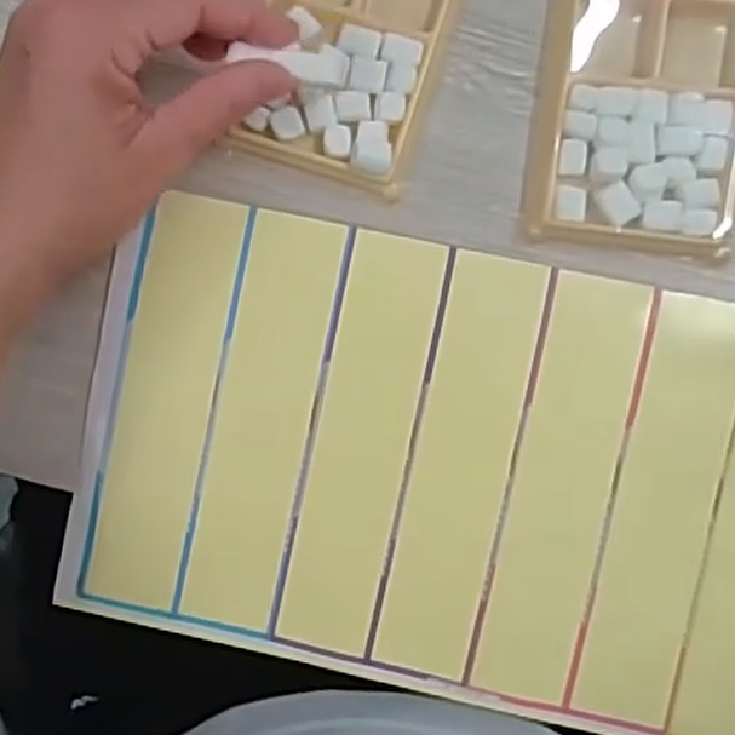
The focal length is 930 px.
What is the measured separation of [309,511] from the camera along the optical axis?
0.378 metres

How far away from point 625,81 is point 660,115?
0.020 metres

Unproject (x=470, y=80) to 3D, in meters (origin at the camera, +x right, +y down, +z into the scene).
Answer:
(0.041, -0.114, 0.367)

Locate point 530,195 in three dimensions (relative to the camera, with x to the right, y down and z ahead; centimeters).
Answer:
(6.3, -6.7, 36.4)

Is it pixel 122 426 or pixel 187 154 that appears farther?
pixel 122 426

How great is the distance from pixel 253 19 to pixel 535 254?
5.52 inches

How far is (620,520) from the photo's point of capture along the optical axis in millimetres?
375

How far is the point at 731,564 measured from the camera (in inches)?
14.83

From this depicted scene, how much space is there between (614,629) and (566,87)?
0.211 metres

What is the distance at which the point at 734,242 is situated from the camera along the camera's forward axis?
0.363 meters

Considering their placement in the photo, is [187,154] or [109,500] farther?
[109,500]

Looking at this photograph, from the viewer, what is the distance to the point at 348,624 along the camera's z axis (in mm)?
383

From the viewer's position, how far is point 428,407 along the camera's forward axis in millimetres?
370

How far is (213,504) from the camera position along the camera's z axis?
1.244 feet

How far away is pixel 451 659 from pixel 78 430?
0.177 m

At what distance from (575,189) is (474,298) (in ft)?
0.188

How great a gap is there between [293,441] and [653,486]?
14.1 centimetres

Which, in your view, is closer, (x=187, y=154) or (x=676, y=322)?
(x=187, y=154)

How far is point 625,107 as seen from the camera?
35.4 cm

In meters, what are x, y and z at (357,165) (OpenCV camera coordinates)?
(-0.004, -0.078, 0.354)

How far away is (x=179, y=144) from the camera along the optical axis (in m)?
0.305
